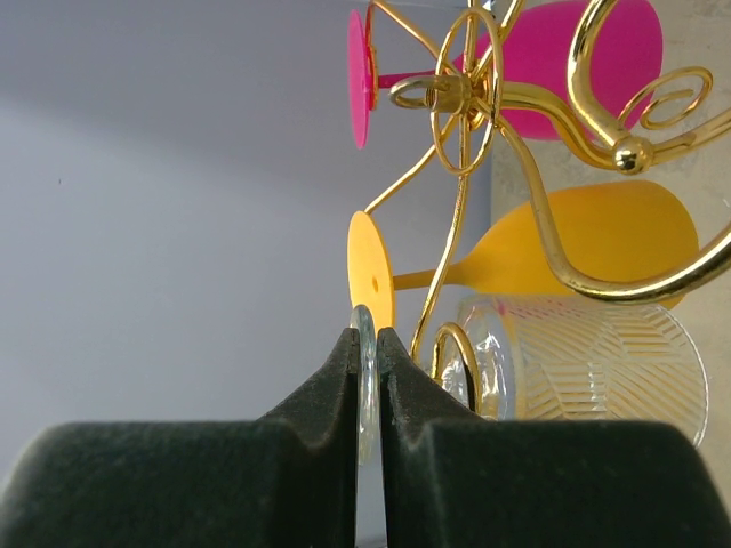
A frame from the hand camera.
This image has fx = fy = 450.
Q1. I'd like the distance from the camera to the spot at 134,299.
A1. I'd estimate 74.1 cm.

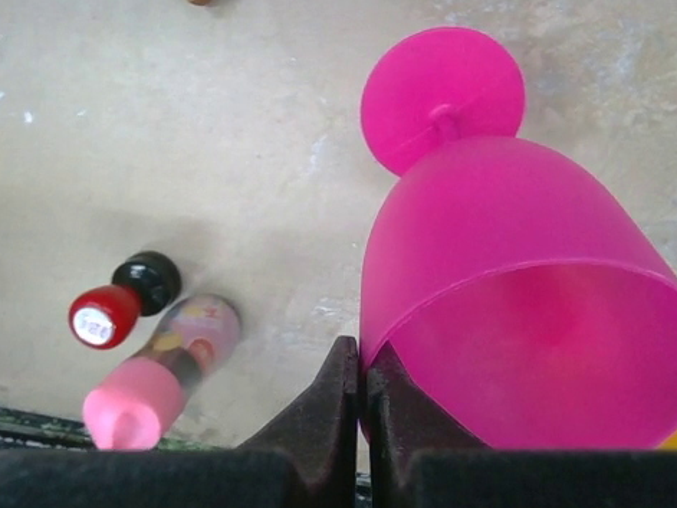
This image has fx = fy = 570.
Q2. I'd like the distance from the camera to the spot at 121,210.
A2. I'd estimate 38.1 cm.

